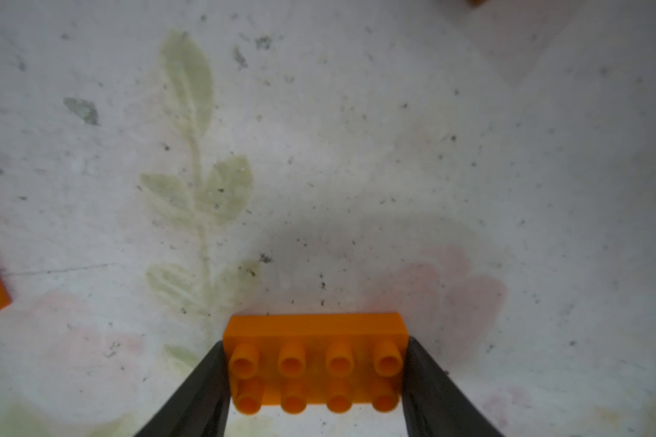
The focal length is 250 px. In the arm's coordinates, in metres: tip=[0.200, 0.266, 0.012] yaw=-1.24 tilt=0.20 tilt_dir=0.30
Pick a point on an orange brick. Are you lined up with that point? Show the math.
Orange brick: at (313, 378)
Where the gripper would land: (313, 353)
Offset right in the image ≈ 0.000 m
Offset up in the image ≈ -0.003 m
Image right, in the arm's axes = (cos(yaw), sin(yaw)) = (cos(-1.24), sin(-1.24)) = (0.325, -0.946)
Image up, in the arm's axes = (-sin(yaw), cos(yaw)) = (0.946, 0.325)
Move = offset right · image right + offset up · image up = 0.000 · (0.325, -0.946) + (-0.003) · (0.946, 0.325) = (-0.003, -0.001) m
Target = tip + move = (0.200, 0.266) + (-0.003, -0.001) = (0.197, 0.265) m
Length of the move = √((-0.003)² + (-0.001)²) = 0.003 m
Lined up (within 0.02 m)? 0.003 < 0.02, so yes
